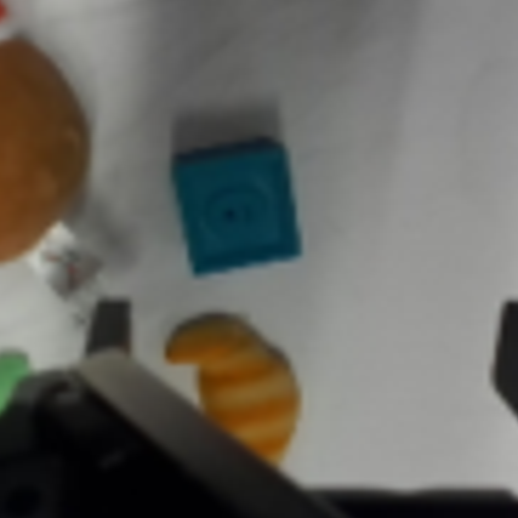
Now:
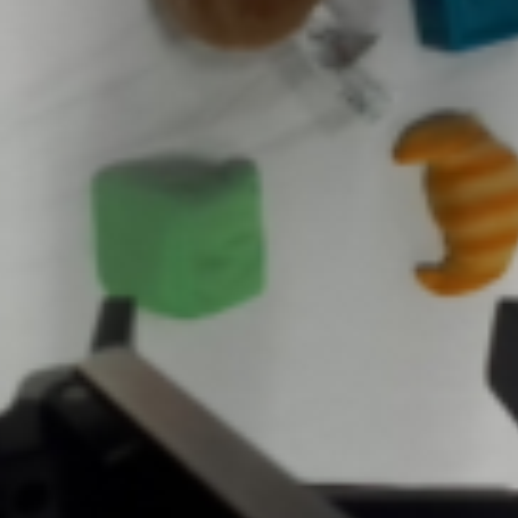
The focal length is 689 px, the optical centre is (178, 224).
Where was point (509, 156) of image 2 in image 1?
[276, 360]
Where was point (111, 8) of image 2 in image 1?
out of view
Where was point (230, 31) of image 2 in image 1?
out of view
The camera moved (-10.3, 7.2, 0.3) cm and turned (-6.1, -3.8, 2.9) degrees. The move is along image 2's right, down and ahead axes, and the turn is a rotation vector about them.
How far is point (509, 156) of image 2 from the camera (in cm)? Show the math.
In image 1: (276, 360)
Lens distortion: small
With the camera's turn undone = (276, 360) rotated by (6.1, 3.8, -2.9) degrees = (326, 280)
Disparity in x = 326 - 509 = -183 px
Pixels from centre = 326 - 178 = 148 px
Depth = (focal length * move right - pixels from centre * move ahead) / disparity = (689 * (-10.3) - 148 * 0.3) / (-183) = (-7096.7 - 44.4) / (-183) = -7141.1 / (-183) = 39.0 cm
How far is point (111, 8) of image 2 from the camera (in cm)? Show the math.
In image 1: out of view, so can't triangulate
Depth ≈ 38.1 cm
